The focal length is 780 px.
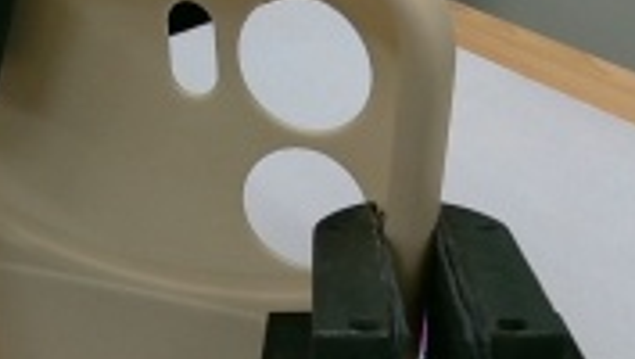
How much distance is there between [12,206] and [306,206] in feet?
0.959

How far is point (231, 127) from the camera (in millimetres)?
94

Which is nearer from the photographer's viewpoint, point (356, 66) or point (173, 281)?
point (173, 281)

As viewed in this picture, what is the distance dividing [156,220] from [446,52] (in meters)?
0.044

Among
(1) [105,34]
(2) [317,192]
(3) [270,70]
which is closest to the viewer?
(1) [105,34]

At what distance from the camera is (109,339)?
10.8 centimetres

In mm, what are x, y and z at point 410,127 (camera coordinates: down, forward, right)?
(-5, 81, 10)

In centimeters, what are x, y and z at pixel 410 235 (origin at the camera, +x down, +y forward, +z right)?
(0.6, 8.8, 1.1)

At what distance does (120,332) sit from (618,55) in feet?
5.406

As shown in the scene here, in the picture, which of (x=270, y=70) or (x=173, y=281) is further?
(x=270, y=70)

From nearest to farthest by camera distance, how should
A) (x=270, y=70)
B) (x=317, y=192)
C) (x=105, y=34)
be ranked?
(x=105, y=34)
(x=317, y=192)
(x=270, y=70)

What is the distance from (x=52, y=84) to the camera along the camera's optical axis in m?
0.096

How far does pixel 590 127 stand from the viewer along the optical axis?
1.477 feet

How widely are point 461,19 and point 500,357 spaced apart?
579 mm

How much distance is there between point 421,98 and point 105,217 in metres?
0.046

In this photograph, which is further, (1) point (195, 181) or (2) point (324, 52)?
(2) point (324, 52)

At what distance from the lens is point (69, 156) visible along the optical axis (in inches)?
3.91

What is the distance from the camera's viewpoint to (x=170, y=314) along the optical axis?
104 millimetres

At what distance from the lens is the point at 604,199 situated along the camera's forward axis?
39.2cm

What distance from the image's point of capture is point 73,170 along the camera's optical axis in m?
0.100

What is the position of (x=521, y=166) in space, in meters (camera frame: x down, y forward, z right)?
(-0.007, 0.417, 0.110)

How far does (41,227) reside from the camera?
0.339 feet

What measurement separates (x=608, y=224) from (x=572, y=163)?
0.054 meters
